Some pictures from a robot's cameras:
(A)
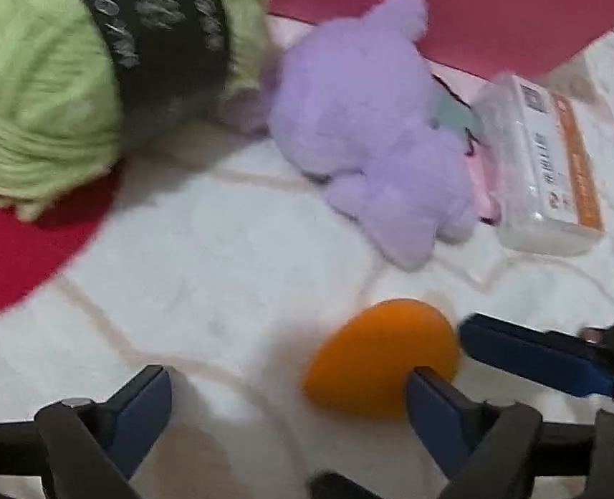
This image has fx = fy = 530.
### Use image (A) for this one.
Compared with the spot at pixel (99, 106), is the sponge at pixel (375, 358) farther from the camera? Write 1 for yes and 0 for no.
1

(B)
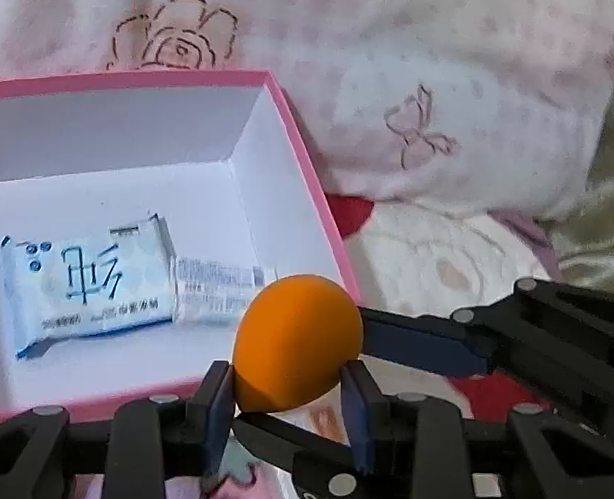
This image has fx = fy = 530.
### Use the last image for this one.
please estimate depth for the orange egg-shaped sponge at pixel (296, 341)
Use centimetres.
14.8 cm

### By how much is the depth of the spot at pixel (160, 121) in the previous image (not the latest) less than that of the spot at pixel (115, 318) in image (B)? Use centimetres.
18.0 cm

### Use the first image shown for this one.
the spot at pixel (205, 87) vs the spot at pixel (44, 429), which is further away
The spot at pixel (205, 87)

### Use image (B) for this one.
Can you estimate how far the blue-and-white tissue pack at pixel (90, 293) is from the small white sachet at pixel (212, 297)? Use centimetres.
8.1 cm

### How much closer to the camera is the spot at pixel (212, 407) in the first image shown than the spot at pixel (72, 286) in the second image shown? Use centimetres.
16.2 cm

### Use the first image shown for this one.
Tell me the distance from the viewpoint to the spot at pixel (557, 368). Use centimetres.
15.6 cm

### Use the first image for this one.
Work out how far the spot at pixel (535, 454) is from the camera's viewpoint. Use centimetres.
8.6 cm

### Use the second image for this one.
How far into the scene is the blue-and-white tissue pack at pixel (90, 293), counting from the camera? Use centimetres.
32.7 cm

